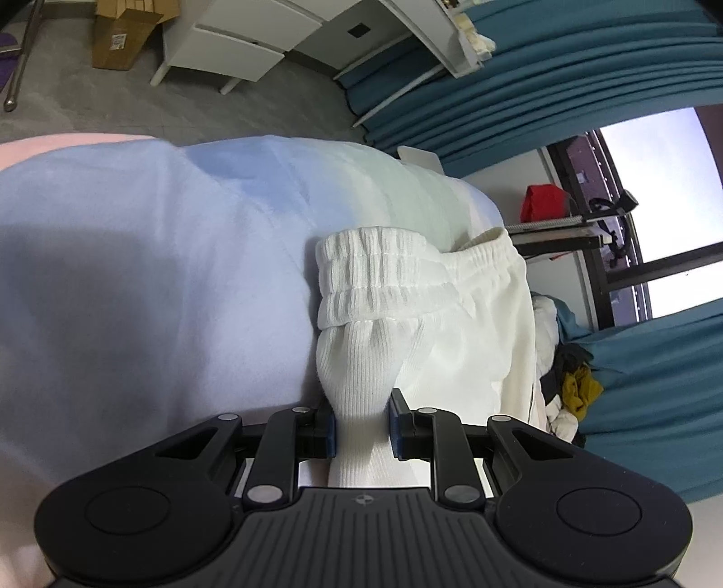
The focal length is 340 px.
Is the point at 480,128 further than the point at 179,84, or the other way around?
the point at 480,128

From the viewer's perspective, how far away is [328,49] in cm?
136.0

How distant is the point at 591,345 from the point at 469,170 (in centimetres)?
110.7

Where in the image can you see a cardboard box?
(121, 35)

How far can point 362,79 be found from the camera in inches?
64.40

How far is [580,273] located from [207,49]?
1.893 meters

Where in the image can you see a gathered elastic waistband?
(374, 271)

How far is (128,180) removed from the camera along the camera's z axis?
98 mm

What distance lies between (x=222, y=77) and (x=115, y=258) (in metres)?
1.389

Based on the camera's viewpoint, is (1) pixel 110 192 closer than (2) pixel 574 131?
Yes

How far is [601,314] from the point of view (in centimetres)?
152.4

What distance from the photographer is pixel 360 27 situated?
4.020 feet

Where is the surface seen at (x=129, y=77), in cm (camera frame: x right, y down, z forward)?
(-77.3, -78.0, 67.0)

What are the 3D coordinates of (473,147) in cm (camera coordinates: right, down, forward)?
(55.7, -87.1, 151.5)

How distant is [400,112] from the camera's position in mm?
1621

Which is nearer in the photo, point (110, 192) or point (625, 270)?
point (110, 192)

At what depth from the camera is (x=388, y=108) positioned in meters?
1.616

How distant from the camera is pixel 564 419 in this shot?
47.80 inches

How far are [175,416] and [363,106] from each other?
2012 millimetres
